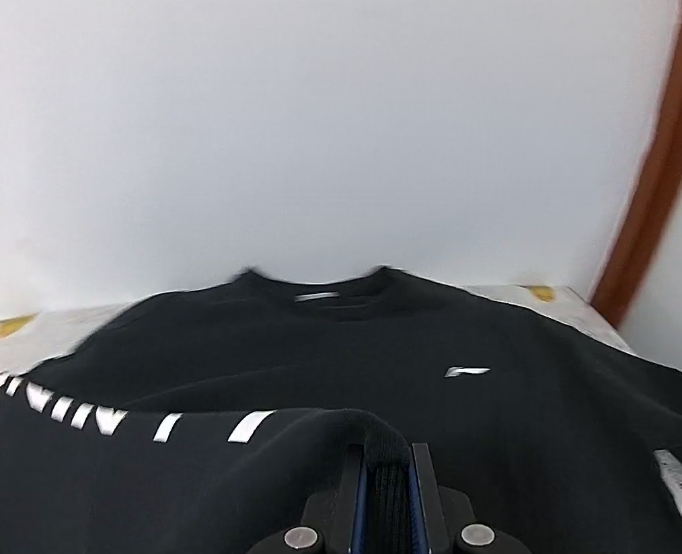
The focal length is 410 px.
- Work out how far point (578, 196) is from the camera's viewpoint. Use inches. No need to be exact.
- 21 inches, roughly.
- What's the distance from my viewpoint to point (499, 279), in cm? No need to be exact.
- 58 centimetres, roughly.
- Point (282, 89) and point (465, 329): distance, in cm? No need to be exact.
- The distance is about 31 centimetres.
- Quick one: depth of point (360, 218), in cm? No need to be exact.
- It's about 48 centimetres away.
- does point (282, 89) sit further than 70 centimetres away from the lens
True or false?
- false
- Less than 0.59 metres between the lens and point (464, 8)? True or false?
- true
